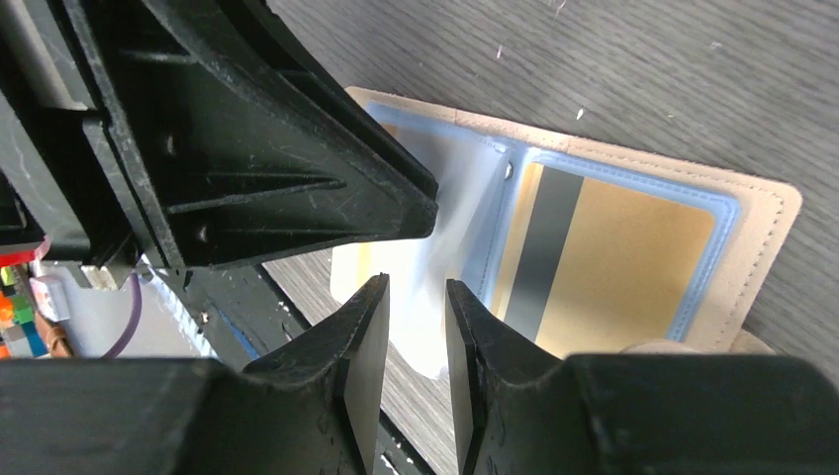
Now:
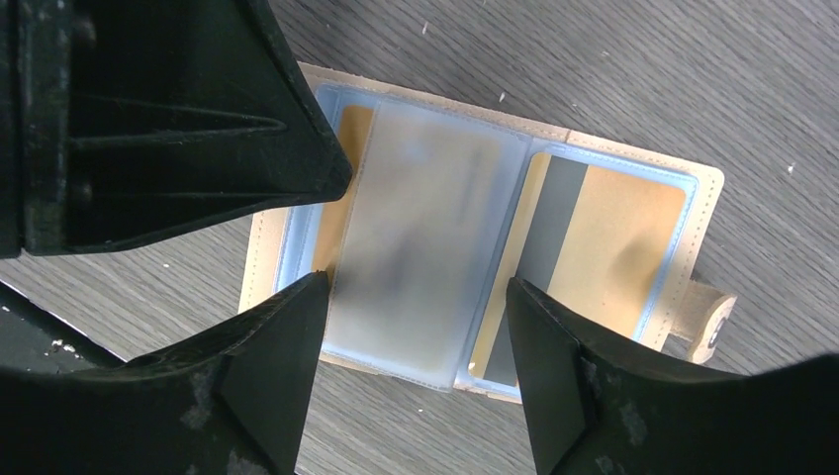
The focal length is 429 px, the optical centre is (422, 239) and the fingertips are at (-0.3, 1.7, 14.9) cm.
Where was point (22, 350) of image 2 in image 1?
[267, 305]
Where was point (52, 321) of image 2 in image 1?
[278, 289]
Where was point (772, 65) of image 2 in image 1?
out of view
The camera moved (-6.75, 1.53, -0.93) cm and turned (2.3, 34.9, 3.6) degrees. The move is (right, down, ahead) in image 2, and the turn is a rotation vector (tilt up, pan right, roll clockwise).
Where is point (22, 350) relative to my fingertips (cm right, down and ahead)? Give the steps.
Match in image 1: (267, 305)
Lens distortion: small
With the camera's turn undone = (267, 305) rotated by (-2.3, -34.9, -3.6) degrees = (-180, 399)
Parallax in x = -180 - 22 = -202 px
Pixels from centre = -180 - 422 = -602 px
Depth = (focal length * move right - pixels from centre * move ahead) / parallax = (429 * (-6.75) - (-602) * (-0.93)) / (-202) = (-2895.75 - 559.86) / (-202) = -3455.61 / (-202) = 17.1 cm
Right of the camera ≈ -16.1 cm
Down from the camera ≈ 4.5 cm
Offset = (right, down, depth) - fingertips = (-16.1, 4.5, 17.1) - (-0.3, 1.7, 14.9) = (-15.8, 2.8, 2.2) cm
Between the fingers? no
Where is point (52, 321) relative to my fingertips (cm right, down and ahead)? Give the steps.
Match in image 1: (278, 289)
Lens distortion: small
With the camera's turn undone = (278, 289) rotated by (-2.3, -34.9, -3.6) degrees = (-152, 368)
Parallax in x = -152 - 52 = -204 px
Pixels from centre = -152 - 422 = -574 px
Depth = (focal length * move right - pixels from centre * move ahead) / parallax = (429 * (-6.75) - (-574) * (-0.93)) / (-204) = (-2895.75 - 533.82) / (-204) = -3429.57 / (-204) = 16.8 cm
Right of the camera ≈ -14.7 cm
Down from the camera ≈ 3.3 cm
Offset = (right, down, depth) - fingertips = (-14.7, 3.3, 16.8) - (-0.3, 1.7, 14.9) = (-14.4, 1.6, 1.9) cm
Between the fingers? no
